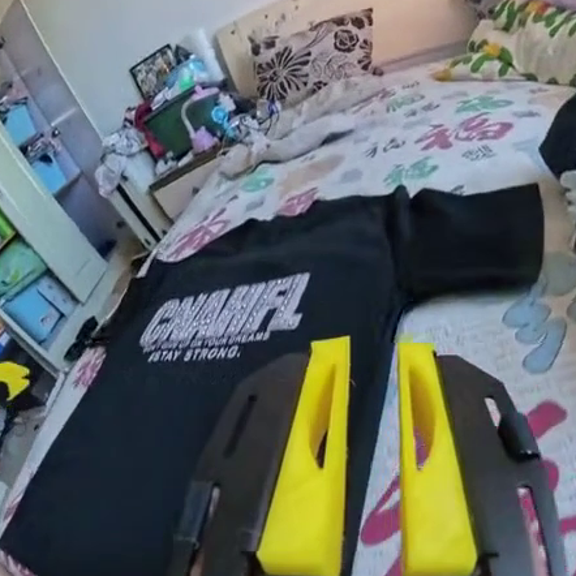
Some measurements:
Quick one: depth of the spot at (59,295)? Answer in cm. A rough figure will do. 250 cm
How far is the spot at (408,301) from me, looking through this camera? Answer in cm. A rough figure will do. 42 cm
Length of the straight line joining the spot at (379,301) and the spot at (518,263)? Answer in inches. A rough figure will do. 7 in
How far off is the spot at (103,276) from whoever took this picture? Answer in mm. 2788 mm
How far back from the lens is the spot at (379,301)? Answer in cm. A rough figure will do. 45 cm
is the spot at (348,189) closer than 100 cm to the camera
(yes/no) yes
